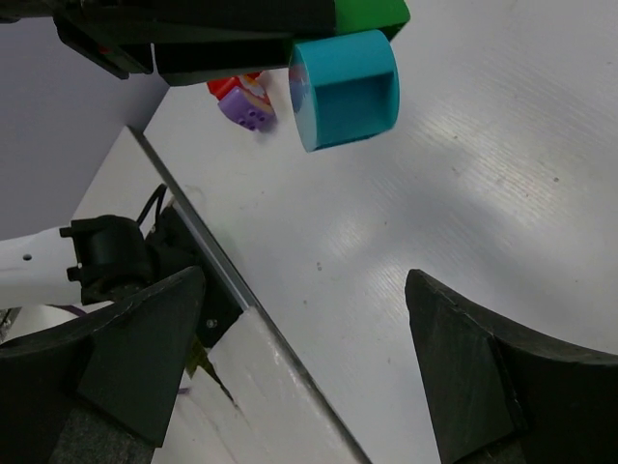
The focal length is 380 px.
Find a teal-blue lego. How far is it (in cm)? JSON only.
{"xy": [348, 89], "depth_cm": 13.4}
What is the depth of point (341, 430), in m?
0.358
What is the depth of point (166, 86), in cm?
61.8
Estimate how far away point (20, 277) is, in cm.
32.6
